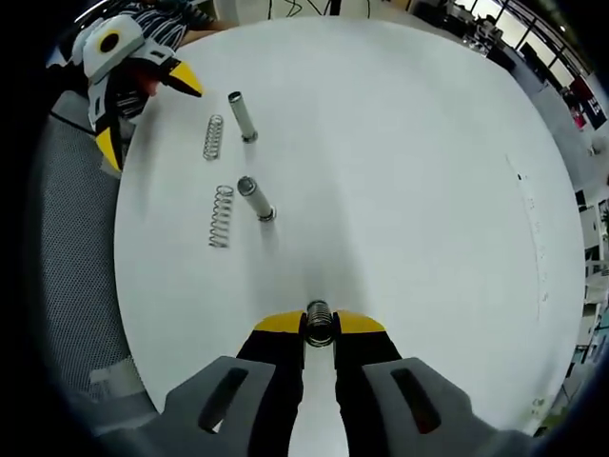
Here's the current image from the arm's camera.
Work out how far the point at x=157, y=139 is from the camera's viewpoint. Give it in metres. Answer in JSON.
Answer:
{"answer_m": 0.189}
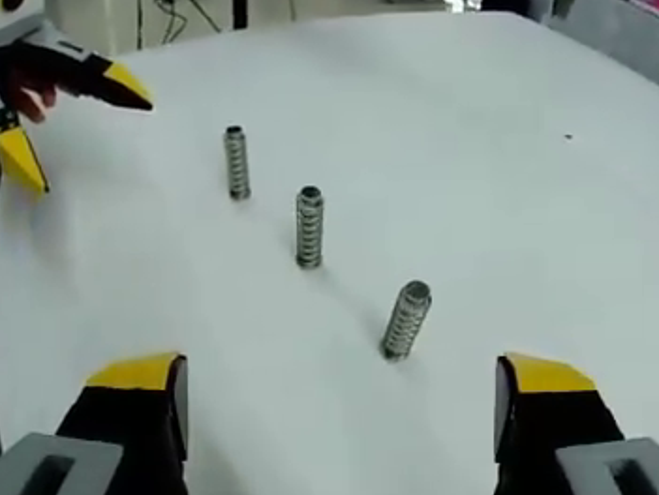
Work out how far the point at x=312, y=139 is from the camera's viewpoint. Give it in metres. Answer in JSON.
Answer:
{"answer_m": 0.365}
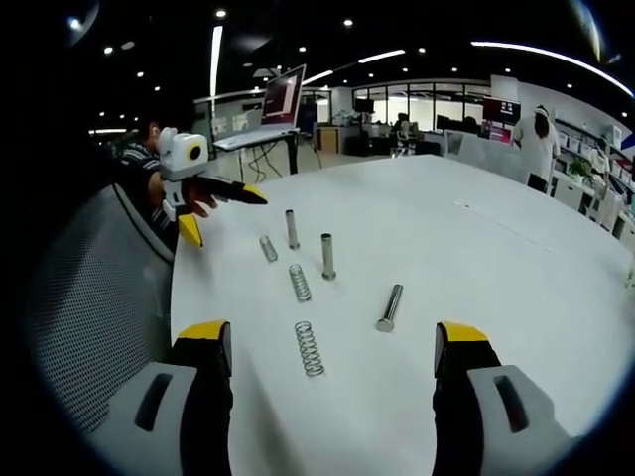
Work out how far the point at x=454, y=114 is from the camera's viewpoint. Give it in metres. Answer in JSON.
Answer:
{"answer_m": 3.611}
